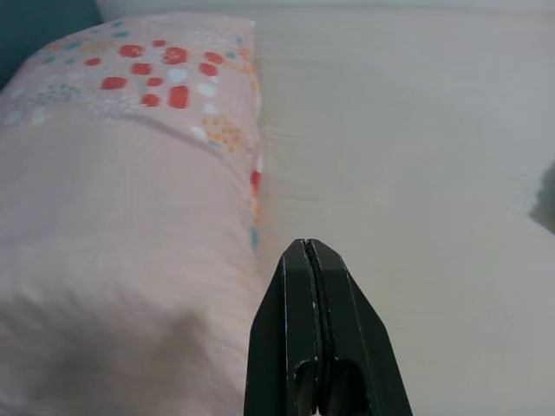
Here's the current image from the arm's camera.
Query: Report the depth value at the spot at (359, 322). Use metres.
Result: Approximately 0.073 m.
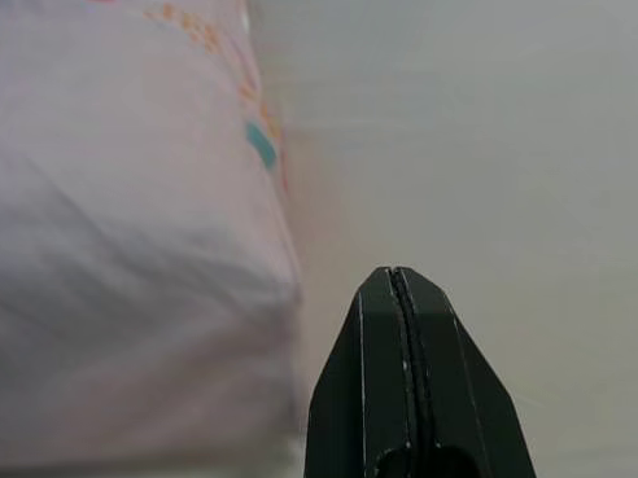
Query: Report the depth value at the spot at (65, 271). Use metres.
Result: Approximately 0.181 m.
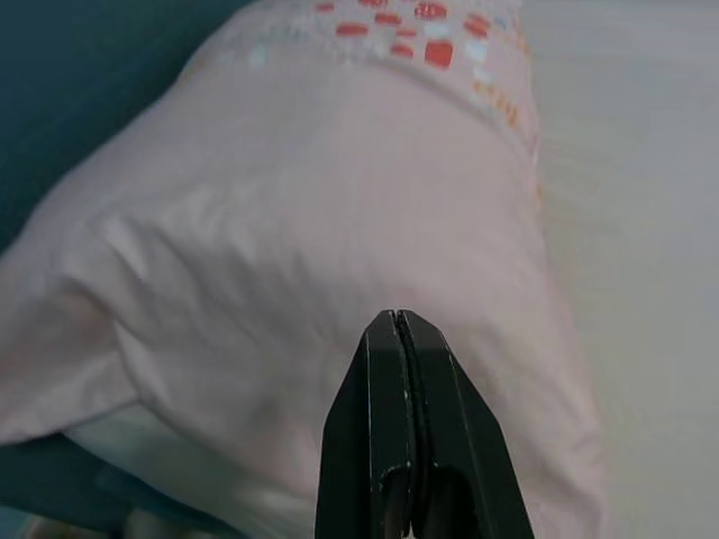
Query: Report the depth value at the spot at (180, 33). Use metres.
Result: Approximately 0.514 m.
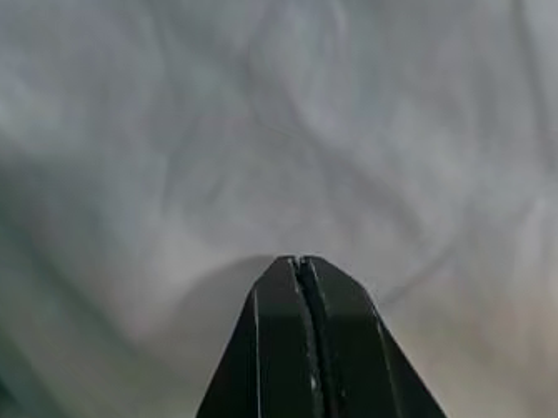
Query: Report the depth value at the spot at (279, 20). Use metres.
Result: Approximately 0.121 m.
